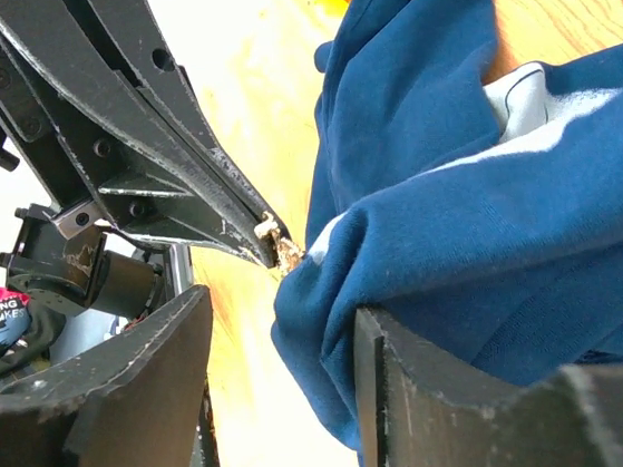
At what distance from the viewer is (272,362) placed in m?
0.339

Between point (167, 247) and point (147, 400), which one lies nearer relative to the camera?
point (147, 400)

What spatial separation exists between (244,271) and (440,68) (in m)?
0.225

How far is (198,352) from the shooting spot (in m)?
0.125

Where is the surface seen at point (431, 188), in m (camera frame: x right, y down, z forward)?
(0.033, -0.012, 0.132)

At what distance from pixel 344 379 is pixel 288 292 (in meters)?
0.030

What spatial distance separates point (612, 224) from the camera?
4.70 inches

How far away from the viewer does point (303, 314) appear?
138 mm

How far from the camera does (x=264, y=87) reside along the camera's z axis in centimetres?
51.8

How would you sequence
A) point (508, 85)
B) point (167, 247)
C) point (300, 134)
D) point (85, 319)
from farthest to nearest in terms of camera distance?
point (85, 319) → point (167, 247) → point (300, 134) → point (508, 85)

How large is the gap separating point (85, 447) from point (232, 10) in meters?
0.726

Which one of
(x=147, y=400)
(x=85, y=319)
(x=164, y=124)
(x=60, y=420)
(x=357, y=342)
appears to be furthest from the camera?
(x=85, y=319)

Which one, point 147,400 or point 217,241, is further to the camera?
point 217,241

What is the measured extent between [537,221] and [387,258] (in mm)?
38

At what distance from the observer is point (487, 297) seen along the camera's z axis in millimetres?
137

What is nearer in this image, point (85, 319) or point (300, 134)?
point (300, 134)

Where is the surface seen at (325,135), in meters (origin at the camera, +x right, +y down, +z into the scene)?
(0.010, -0.068, 0.333)

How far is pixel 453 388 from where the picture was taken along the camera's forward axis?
0.235 feet

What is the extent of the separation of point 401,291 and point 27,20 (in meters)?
0.141

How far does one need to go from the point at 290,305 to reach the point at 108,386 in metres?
0.073

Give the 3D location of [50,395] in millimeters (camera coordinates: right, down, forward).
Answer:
(-37, 23, 65)

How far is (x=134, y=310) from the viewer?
1.596ft

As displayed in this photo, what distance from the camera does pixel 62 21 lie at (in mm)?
153
